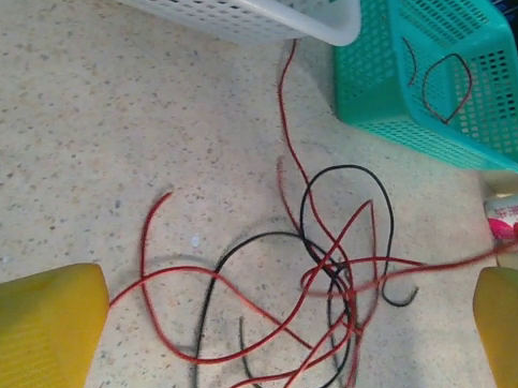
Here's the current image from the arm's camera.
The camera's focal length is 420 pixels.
The white basket located at (201, 2) lies roughly 9.1 in from the fingertips.
